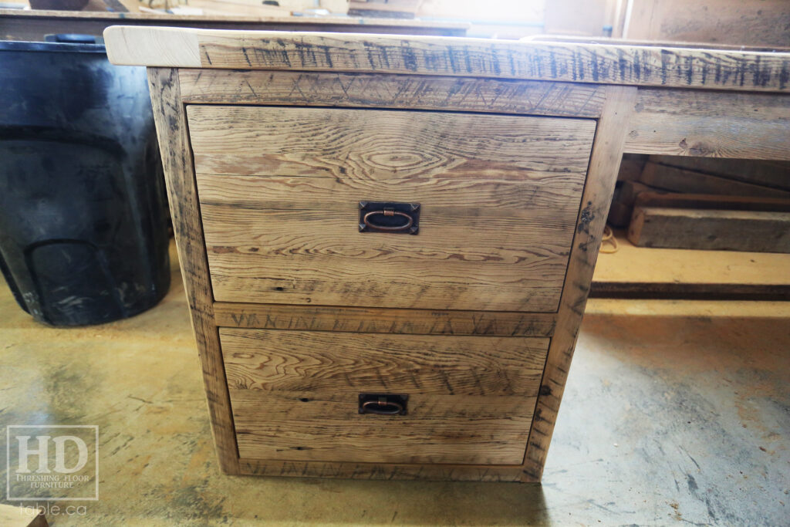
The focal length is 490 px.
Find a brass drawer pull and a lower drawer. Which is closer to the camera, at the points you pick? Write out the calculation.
Brass drawer pull: pixel (389, 217), depth ≈ 55.2 cm
Lower drawer: pixel (350, 366), depth ≈ 63.0 cm
Depths: 55.2 < 63.0
Closer to the camera: brass drawer pull
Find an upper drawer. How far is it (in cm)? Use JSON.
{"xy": [389, 159], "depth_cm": 52.2}
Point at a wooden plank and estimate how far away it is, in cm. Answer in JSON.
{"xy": [390, 91], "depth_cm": 49.9}
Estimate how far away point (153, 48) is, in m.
0.479
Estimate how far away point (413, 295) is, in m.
0.585
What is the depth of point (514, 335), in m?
0.605
